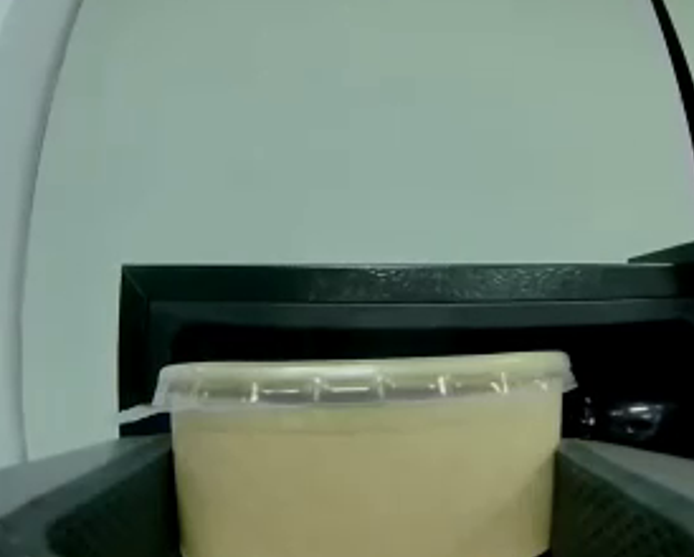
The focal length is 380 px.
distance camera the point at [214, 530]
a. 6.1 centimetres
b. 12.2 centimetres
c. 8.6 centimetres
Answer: c
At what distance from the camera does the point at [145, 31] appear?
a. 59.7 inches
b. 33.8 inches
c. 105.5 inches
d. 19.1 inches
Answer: b
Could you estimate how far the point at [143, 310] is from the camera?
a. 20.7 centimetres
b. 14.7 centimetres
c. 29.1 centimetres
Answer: a
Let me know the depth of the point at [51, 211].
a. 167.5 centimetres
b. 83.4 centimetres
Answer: b
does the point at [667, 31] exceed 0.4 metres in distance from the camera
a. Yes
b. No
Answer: a
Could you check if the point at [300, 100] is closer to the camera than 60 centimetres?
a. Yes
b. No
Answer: b
